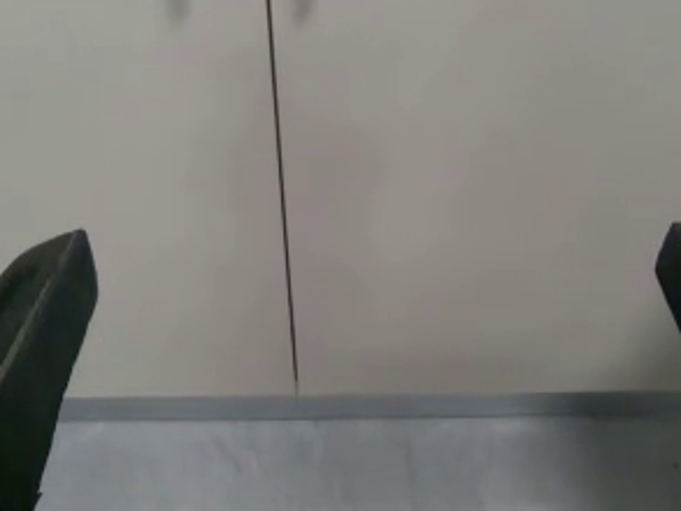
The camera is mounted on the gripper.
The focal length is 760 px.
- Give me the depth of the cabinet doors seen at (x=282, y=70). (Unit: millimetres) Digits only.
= 541
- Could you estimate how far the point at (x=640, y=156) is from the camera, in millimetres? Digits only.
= 604
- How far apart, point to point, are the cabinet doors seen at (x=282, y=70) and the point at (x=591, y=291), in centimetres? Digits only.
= 35.9
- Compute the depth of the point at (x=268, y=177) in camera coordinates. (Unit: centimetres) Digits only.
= 60.2
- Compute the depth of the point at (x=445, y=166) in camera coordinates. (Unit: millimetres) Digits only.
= 603
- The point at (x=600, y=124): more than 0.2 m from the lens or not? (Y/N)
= Y
